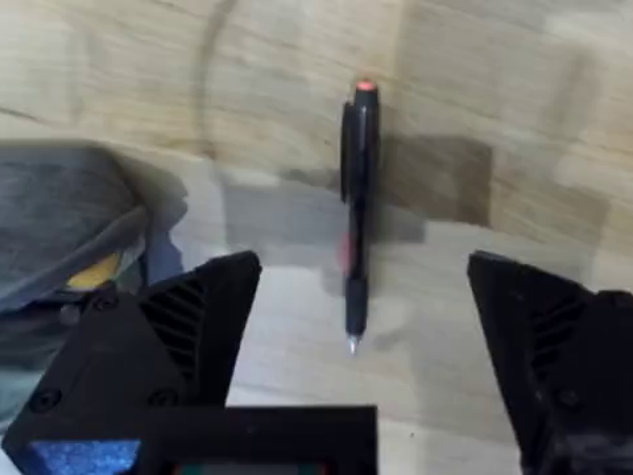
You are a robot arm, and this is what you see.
- Looking at this photo, what's the depth of point (224,174) in mm? Tell me briefly.
- Roughly 236mm.
- Tell me whether point (261,378) is closer to the camera than point (450,58). Answer yes or no.
- no
- Estimate the extra distance from the camera to point (314,400) compared with point (373,214). Report lengths in mm. Answer in a sentence.
- Point (314,400) is farther by 58mm.
- Okay, point (582,244) versus point (551,21): which one's closer to the camera? Answer in a sentence.
- It's point (551,21).
- What's the as-the-crow-flies distance from point (373,214) to point (314,400) in mm? Tell me briefly.
- About 127mm.
